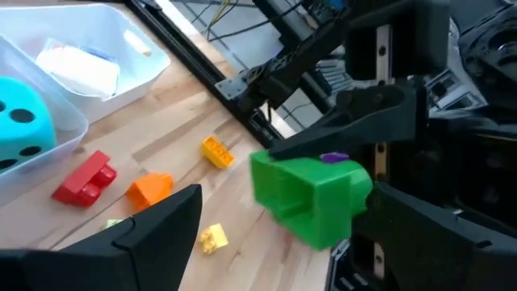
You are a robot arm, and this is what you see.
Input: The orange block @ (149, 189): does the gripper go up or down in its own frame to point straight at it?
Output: down
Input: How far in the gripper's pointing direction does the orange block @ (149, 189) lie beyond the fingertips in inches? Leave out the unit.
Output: 8.0
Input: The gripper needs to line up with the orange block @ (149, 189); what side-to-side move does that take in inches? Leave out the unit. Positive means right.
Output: -6.1
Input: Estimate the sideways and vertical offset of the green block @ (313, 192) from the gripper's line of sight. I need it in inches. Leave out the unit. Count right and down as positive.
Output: [0.4, -0.1]
